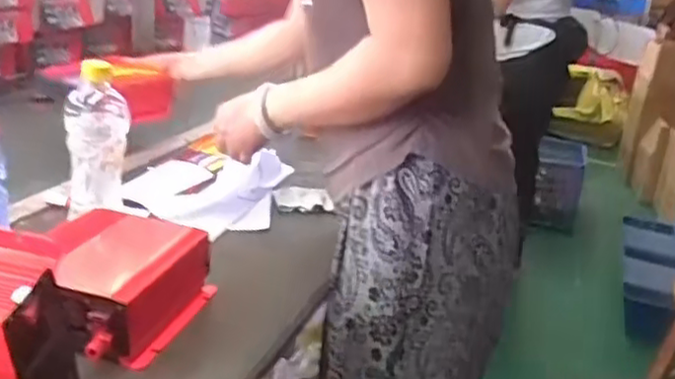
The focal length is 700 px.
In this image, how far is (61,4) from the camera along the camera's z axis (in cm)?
138.2

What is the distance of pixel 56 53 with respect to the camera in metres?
1.492

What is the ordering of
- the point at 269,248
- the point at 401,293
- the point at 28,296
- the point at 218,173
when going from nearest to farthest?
the point at 28,296
the point at 401,293
the point at 269,248
the point at 218,173

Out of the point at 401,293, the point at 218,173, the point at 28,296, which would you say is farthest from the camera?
the point at 218,173

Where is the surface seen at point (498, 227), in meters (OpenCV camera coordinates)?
(0.181, 0.043, 0.780)

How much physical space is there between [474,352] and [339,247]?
199mm

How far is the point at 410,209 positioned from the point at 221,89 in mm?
473

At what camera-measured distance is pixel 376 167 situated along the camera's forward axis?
775 mm

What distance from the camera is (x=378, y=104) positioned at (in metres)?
0.694

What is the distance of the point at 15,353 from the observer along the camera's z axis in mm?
435

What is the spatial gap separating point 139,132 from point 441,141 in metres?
0.590

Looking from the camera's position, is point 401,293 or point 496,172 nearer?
point 401,293

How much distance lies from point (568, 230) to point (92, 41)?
2009 millimetres

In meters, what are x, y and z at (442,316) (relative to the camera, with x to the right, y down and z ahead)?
(0.116, 0.139, 0.765)

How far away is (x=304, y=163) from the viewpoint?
1.163 metres

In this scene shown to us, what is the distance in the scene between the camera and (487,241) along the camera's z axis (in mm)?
772

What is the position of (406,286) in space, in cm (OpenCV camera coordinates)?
(7.3, 10.3, 74.0)

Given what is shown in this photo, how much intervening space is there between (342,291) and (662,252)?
72.07 inches

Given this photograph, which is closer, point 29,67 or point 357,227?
point 357,227

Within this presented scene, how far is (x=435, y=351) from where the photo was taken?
76.9cm

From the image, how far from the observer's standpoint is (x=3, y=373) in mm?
445

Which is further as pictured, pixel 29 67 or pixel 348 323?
pixel 29 67

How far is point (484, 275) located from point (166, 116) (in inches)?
24.13
